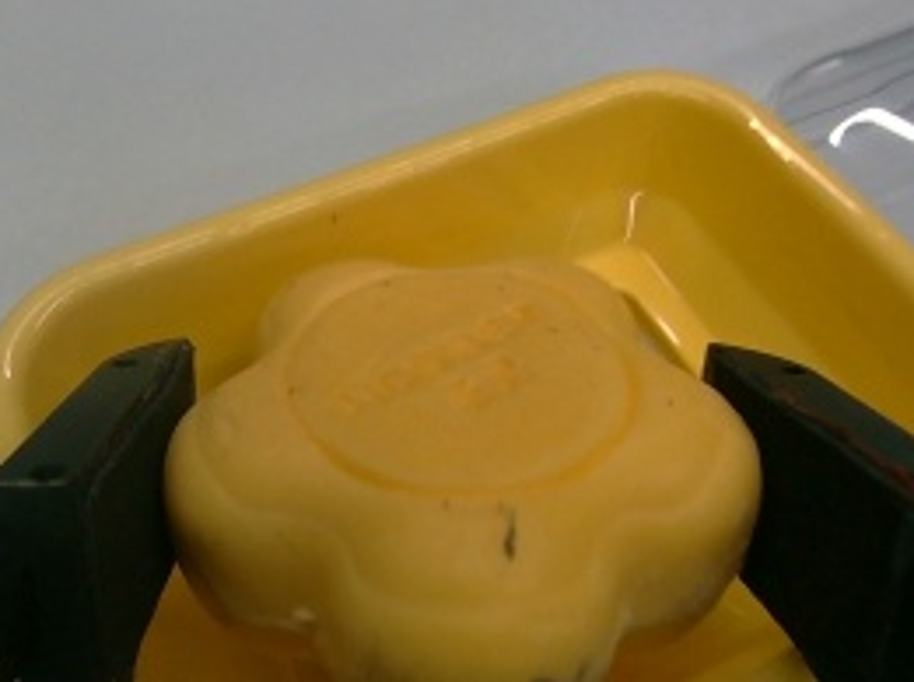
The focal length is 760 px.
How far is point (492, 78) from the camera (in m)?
0.18
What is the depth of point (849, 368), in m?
0.12
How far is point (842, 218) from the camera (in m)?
0.11
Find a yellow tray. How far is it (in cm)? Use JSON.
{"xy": [646, 180], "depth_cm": 13.7}
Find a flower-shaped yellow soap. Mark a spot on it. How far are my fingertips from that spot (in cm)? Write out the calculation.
Where the fingertips would meet: at (436, 400), depth ≈ 11.4 cm
Flower-shaped yellow soap: at (460, 480), depth ≈ 6.7 cm
Ahead = object depth - fingertip depth = 6.7 - 11.4 = -4.7 cm
Right of the fingertips ≈ -0.2 cm
Down from the fingertips ≈ 0.4 cm
Total distance = √(ahead² + right² + down²) = √((-4.7)² + (-0.2)² + 0.4²) = 4.7 cm
